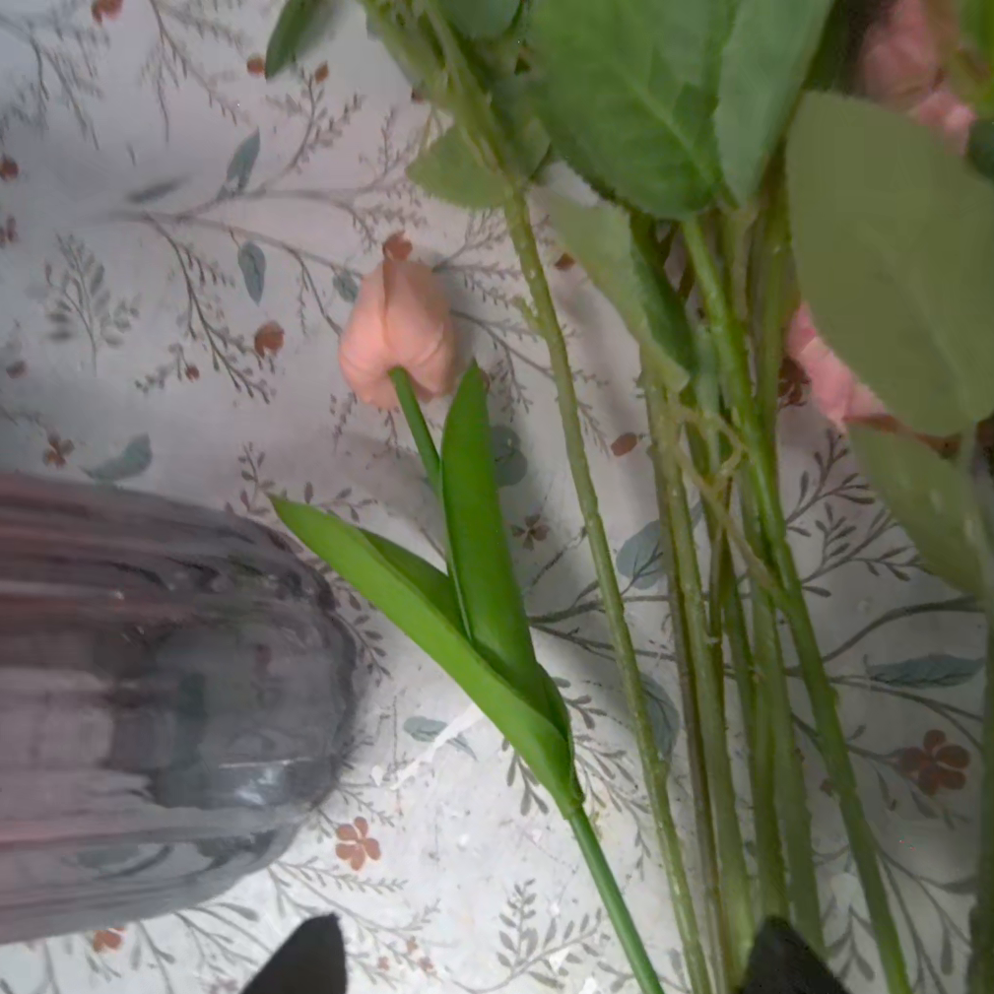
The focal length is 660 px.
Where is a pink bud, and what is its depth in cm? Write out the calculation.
Location: (397, 328)
Edge pixels: (337, 355), (449, 311)
Apparent size = sqrt((449 - 337)^2 + (355 - 311)^2) = 120 px
Real size: about 3.3 cm
Distance = focal length * real size / apparent size = 660 * 3.3 / 120 = 18.1 cm
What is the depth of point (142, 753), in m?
0.13
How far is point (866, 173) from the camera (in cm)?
12.3
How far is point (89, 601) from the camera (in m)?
0.12
